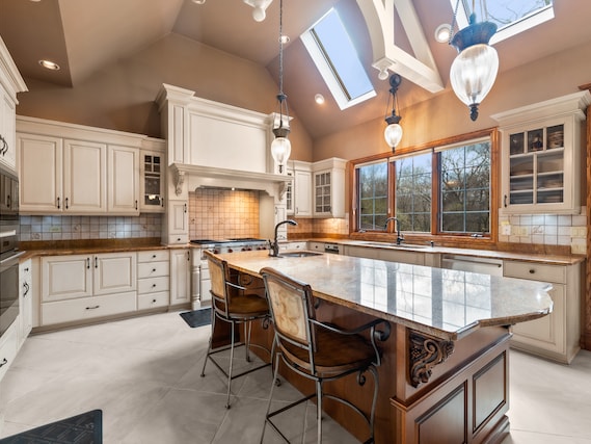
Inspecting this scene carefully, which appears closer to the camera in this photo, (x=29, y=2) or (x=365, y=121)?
(x=29, y=2)

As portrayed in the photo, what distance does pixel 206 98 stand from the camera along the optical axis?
4.74 metres

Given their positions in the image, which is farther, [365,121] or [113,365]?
[365,121]

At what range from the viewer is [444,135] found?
409 centimetres

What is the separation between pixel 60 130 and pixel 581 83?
5555mm

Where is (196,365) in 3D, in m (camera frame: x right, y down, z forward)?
(-0.83, 1.20, 2.41)

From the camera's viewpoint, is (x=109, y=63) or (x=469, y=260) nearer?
(x=469, y=260)

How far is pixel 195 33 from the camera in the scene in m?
4.53

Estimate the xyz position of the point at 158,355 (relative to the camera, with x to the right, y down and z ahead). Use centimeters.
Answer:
(-125, 121, 260)

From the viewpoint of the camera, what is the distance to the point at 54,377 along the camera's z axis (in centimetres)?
218

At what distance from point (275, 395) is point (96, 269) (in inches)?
103

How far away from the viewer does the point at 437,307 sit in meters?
1.20

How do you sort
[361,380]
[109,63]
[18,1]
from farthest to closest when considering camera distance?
1. [109,63]
2. [18,1]
3. [361,380]

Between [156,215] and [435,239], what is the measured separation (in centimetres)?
402

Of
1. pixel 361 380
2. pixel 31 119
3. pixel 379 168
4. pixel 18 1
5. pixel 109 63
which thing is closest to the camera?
pixel 361 380

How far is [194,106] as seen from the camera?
13.6ft

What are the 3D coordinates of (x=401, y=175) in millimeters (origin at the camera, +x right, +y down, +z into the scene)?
(1663, -740, 4710)

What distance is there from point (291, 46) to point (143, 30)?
236 cm

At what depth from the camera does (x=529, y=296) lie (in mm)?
1358

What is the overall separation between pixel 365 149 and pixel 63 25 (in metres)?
4.21

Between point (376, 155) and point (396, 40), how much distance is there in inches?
64.2

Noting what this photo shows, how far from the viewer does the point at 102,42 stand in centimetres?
312

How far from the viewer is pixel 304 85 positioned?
5.41 meters
